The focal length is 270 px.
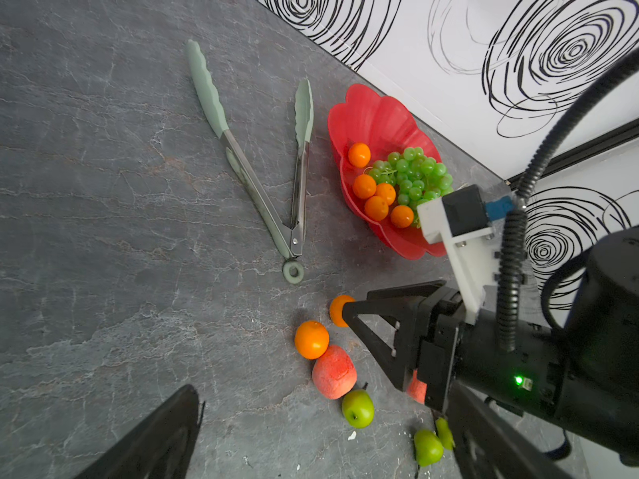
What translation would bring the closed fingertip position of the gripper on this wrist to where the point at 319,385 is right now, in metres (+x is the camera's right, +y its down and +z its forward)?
(-0.001, 0.076, 0.156)

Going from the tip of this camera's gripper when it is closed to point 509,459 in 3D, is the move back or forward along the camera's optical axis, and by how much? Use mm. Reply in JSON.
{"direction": "back", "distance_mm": 32}

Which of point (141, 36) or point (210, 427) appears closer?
point (210, 427)

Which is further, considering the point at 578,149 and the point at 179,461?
the point at 578,149

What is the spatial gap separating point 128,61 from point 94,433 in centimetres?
29.1

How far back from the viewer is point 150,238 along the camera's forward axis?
0.23 metres

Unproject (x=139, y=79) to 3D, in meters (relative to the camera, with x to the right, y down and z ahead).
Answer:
(-0.171, -0.143, 0.263)

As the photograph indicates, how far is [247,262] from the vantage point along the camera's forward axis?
26.7cm

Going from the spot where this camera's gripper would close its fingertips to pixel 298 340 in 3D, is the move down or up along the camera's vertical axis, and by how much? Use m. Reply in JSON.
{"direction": "down", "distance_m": 0.037}

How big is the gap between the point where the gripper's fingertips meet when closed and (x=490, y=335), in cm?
14.5

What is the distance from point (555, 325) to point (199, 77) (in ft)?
1.16

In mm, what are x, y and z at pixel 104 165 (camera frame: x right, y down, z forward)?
(-176, -57, 225)

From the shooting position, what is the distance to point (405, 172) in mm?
420

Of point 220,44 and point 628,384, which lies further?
point 220,44

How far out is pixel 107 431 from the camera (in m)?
0.18

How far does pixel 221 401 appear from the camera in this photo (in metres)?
0.22

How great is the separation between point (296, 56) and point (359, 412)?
1.457 ft

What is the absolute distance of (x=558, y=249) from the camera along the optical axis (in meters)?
0.71

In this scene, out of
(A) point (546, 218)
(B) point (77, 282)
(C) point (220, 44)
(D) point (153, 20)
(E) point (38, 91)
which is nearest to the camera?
(B) point (77, 282)

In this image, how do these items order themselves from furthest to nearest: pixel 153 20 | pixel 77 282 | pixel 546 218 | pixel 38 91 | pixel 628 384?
pixel 546 218 > pixel 153 20 > pixel 38 91 > pixel 77 282 > pixel 628 384

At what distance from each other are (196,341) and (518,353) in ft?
0.78

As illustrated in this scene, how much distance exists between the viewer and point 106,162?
0.23m

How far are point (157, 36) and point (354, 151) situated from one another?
0.25m

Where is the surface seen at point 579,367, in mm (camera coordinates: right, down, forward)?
(148, 68, 148)

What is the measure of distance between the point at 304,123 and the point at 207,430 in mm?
312

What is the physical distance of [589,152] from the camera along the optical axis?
677 millimetres

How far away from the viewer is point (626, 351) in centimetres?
12.0
